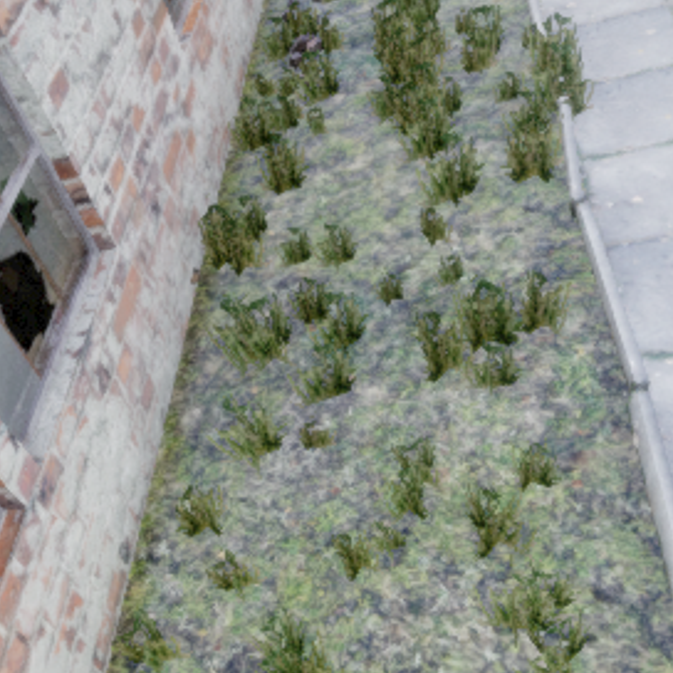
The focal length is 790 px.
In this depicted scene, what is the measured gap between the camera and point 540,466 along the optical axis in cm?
445

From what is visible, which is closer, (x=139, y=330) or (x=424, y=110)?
(x=139, y=330)

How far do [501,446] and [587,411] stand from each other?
0.51m

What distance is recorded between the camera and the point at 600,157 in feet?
20.6

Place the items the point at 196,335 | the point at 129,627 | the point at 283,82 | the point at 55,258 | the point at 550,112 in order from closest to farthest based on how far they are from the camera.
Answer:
1. the point at 129,627
2. the point at 55,258
3. the point at 196,335
4. the point at 550,112
5. the point at 283,82

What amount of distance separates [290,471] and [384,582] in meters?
0.96

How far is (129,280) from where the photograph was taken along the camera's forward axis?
16.7 feet

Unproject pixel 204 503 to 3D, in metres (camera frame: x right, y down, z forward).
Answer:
(-0.79, 0.99, 4.52)

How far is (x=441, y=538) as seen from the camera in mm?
4289

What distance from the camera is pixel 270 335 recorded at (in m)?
5.28

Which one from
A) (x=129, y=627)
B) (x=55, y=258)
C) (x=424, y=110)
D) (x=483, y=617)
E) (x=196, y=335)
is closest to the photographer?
(x=483, y=617)

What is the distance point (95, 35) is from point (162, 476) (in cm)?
289

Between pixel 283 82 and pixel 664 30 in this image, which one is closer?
pixel 664 30

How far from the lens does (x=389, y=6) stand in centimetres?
846

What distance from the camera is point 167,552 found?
179 inches

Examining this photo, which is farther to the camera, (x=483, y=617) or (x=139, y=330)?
(x=139, y=330)

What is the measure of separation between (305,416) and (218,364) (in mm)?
884

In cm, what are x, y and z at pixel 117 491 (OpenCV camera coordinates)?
(-131, 93, 449)

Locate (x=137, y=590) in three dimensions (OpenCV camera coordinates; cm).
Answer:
(-117, 149, 441)

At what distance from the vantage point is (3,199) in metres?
4.00

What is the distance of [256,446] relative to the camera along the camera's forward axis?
16.0 feet

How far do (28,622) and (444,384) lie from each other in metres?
2.81

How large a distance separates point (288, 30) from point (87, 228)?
469cm
